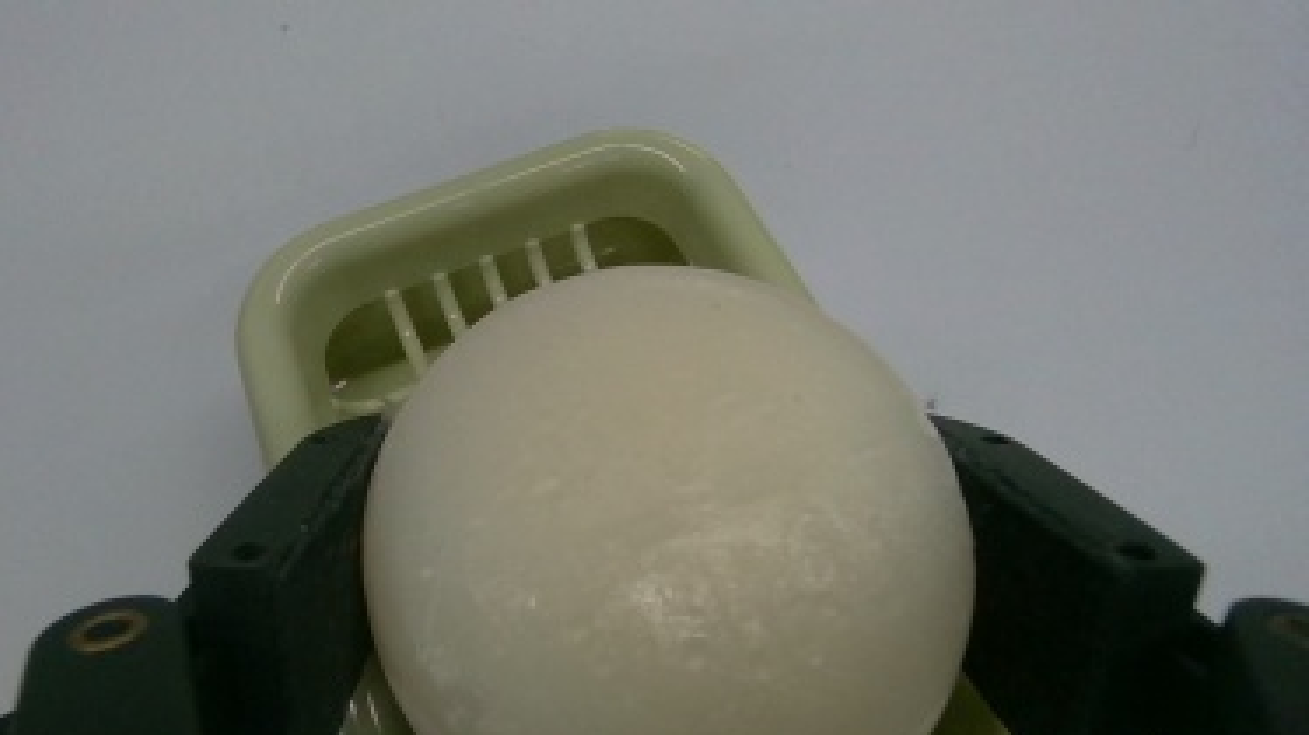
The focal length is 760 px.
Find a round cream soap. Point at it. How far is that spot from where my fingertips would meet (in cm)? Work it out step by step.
Where the fingertips would meet: pixel (632, 470), depth ≈ 11.4 cm
Round cream soap: pixel (673, 544), depth ≈ 6.9 cm
Forward = object depth - fingertip depth = 6.9 - 11.4 = -4.5 cm
Right of the fingertips ≈ 0.0 cm
Down from the fingertips ≈ 0.4 cm
Distance = √(forward² + right² + down²) = √((-4.5)² + 0.0² + 0.4²) = 4.5 cm
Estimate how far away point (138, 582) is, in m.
0.13
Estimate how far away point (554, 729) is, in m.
0.07
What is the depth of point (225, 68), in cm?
18.0
